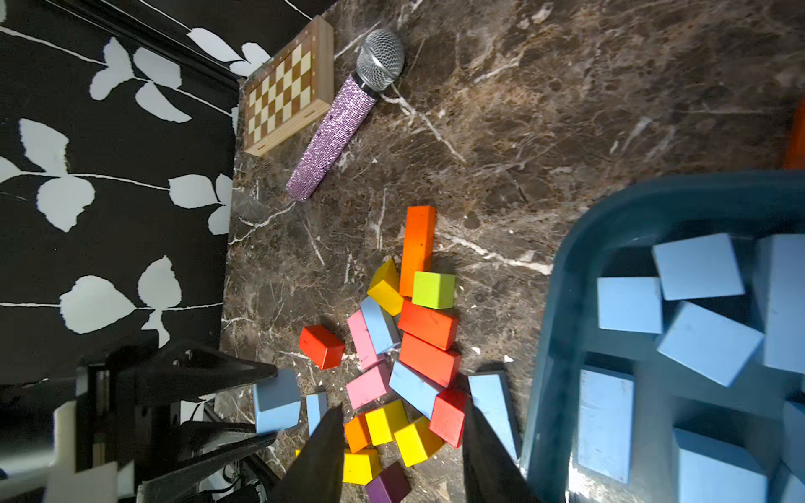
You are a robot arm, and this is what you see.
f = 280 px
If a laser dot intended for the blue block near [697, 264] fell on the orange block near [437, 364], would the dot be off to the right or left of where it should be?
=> left
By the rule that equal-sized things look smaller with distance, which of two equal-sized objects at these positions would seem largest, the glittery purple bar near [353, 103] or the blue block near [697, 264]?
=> the blue block
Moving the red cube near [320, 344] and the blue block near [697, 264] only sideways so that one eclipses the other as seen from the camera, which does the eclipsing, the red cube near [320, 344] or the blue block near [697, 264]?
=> the blue block
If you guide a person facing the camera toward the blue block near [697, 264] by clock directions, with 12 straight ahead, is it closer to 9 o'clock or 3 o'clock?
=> 9 o'clock
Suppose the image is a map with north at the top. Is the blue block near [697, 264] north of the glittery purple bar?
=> no
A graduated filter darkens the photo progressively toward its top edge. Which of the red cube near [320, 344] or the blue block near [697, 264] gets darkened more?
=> the blue block
